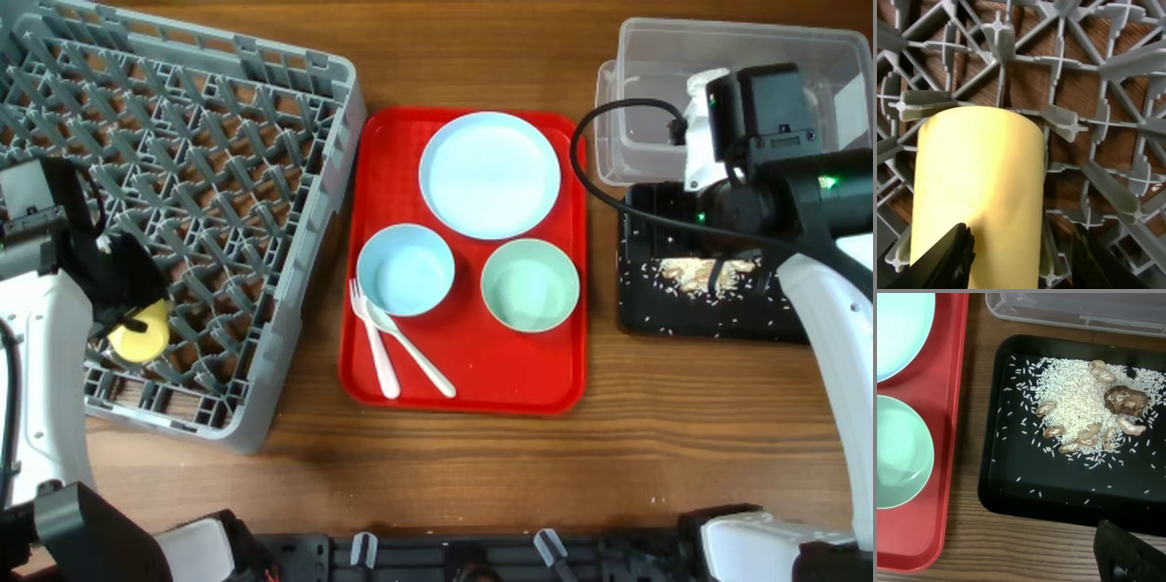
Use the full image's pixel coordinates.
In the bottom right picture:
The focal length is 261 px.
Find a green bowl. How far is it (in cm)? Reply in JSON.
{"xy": [879, 450], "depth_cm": 31.5}
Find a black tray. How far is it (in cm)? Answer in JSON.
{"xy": [1001, 485], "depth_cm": 31.1}
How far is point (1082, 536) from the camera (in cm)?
31.4
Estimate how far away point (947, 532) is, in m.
0.323
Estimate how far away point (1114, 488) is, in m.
0.303
